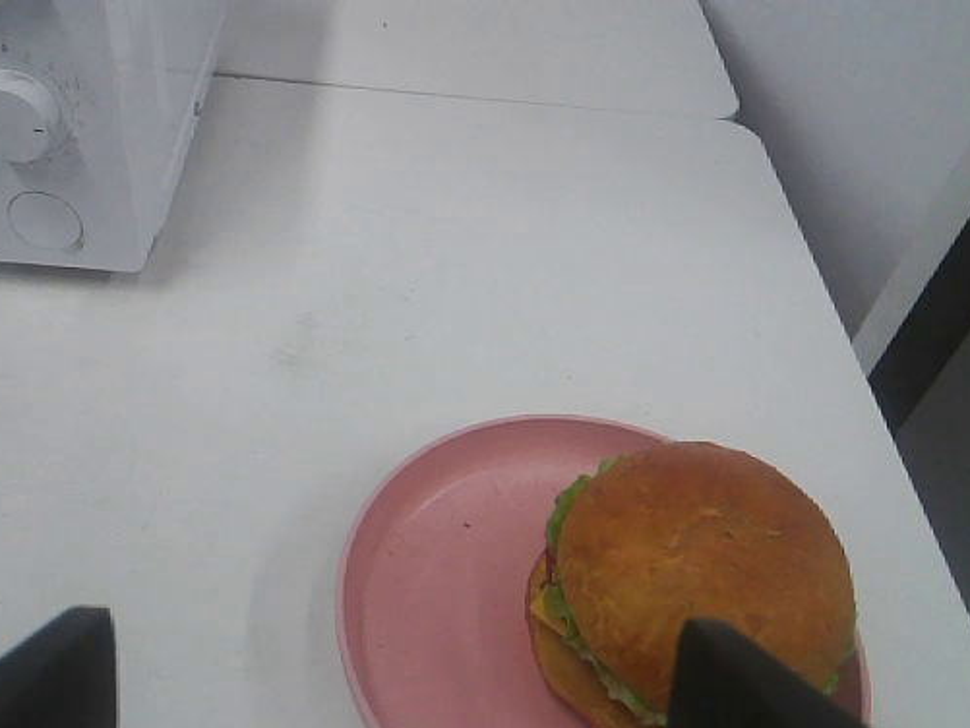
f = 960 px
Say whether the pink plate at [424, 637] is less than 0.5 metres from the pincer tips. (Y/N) Y
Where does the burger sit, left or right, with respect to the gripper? right
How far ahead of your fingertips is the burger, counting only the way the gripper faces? 0.167 metres
